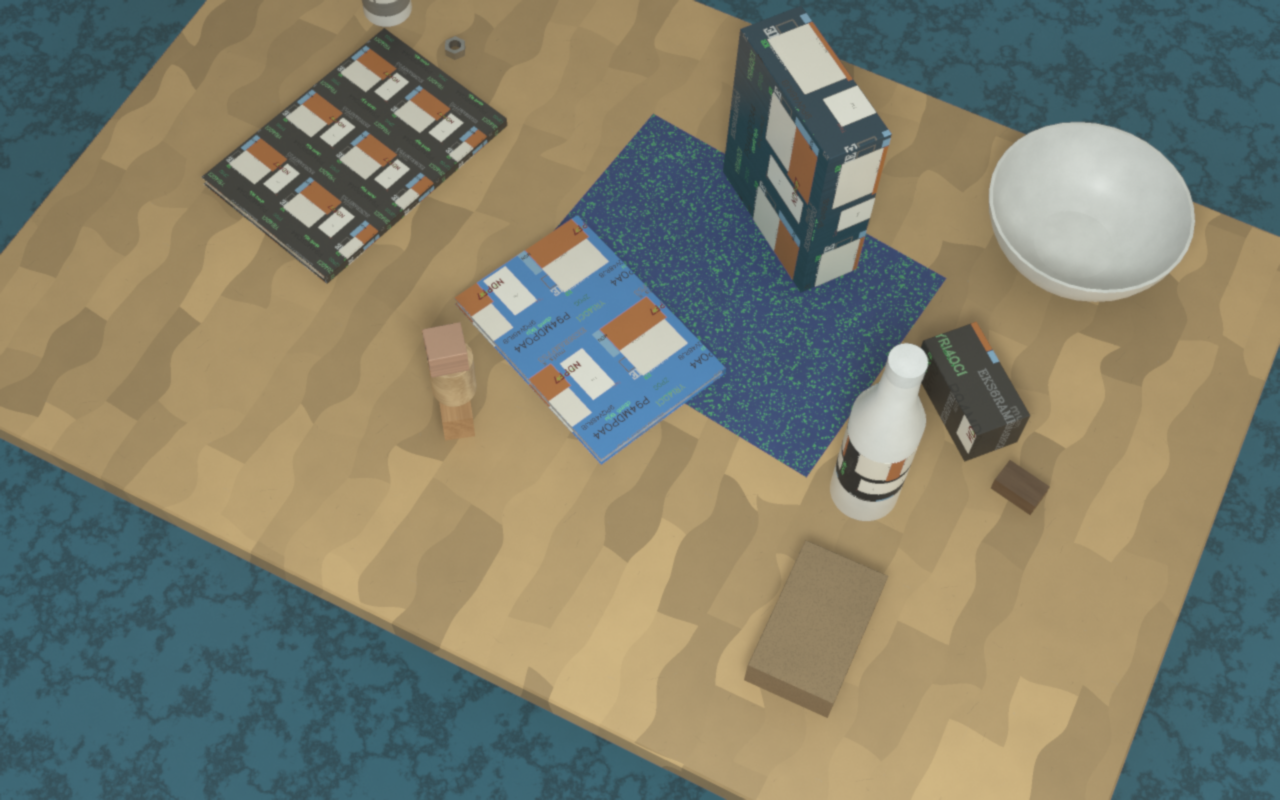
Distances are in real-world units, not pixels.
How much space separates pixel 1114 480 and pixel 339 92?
81.9 centimetres

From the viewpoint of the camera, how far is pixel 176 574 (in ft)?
7.625

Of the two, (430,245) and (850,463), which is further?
(430,245)

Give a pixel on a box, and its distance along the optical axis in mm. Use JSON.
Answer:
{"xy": [815, 628], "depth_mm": 1400}

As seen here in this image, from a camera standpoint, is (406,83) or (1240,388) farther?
(406,83)

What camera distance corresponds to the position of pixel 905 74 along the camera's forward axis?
9.064ft

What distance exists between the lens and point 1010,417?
4.861 feet

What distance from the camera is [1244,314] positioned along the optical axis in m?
1.600

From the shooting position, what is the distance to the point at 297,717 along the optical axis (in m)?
2.236

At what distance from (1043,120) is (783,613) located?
1.551m

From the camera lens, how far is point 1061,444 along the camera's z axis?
1.531m

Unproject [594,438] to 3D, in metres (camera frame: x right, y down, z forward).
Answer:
(-0.040, 0.034, 1.507)

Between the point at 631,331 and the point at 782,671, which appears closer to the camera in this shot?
the point at 782,671

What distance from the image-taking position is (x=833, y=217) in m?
1.501

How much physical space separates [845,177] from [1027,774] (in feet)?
1.687

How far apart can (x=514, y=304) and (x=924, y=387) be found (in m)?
0.380

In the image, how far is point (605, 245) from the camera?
5.254 ft

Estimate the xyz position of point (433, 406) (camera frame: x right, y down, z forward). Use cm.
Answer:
(-18.4, 0.6, 153.0)
